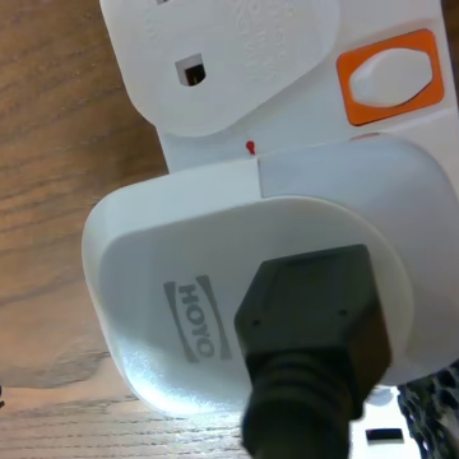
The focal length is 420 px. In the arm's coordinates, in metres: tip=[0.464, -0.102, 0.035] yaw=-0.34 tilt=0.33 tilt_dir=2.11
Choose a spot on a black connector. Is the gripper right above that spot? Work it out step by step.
Black connector: at (311, 327)
Spot straight below the gripper: (177, 379)
Gap right in the picture ≈ 0.025 m
Gap up in the picture ≈ 0.037 m
Picture right, in the arm's axes = (cos(yaw), sin(yaw)) = (cos(-0.34), sin(-0.34)) = (0.943, -0.333)
Picture up, in the arm's axes = (-sin(yaw), cos(yaw)) = (0.333, 0.943)
Move = gap right × picture right + gap up × picture up = 0.025 × (0.943, -0.333) + 0.037 × (0.333, 0.943) = (0.036, 0.027) m
Goal = tip + move = (0.464, -0.102) + (0.036, 0.027) = (0.500, -0.075) m
Distance to move = √(0.036² + 0.027²) = 0.045 m
Lined up (within 0.02 m)? 0.045 ≥ 0.02, so no
